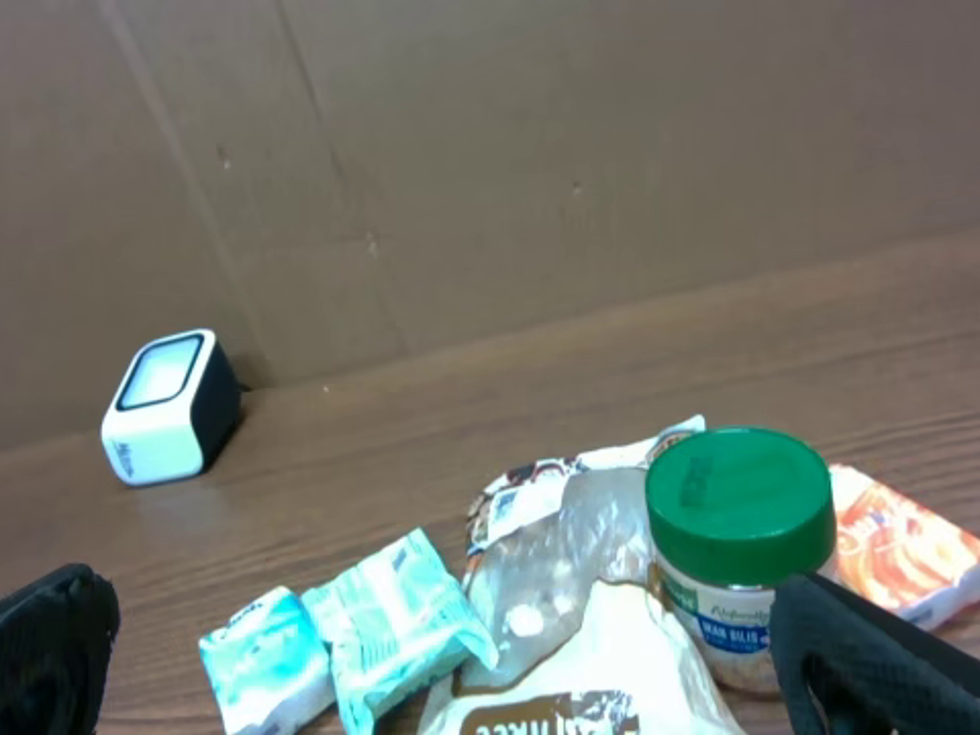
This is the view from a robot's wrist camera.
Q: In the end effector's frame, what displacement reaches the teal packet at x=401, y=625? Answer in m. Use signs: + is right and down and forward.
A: [-0.026, 0.166, 0.157]
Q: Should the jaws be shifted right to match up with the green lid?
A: Yes.
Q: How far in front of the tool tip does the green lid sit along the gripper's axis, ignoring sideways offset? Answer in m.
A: 0.126
